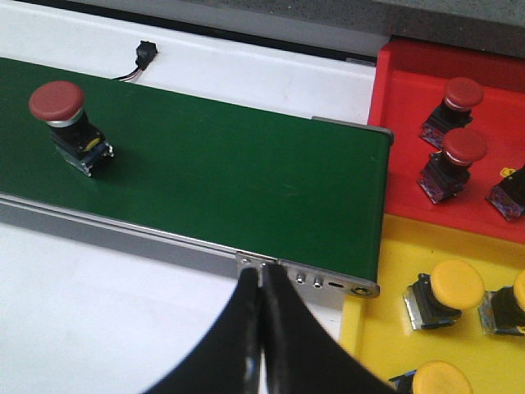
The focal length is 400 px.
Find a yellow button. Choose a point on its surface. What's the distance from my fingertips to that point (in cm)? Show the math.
Where the fingertips would meet: at (270, 298), depth ≈ 11.7 cm
Yellow button: at (458, 287), depth ≈ 29.2 cm
Forward = object depth - fingertip depth = 29.2 - 11.7 = 17.5 cm
Right of the fingertips ≈ 13.9 cm
Down from the fingertips ≈ 4.0 cm
Distance = √(forward² + right² + down²) = √(17.5² + 13.9² + 4.0²) = 22.7 cm
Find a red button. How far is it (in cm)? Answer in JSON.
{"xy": [57, 100], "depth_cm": 30.2}
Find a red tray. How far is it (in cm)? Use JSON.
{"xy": [414, 69], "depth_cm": 51.0}
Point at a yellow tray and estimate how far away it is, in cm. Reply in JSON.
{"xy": [378, 336], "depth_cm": 34.6}
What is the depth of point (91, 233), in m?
0.40
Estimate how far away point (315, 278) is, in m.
0.31
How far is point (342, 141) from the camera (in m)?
0.37
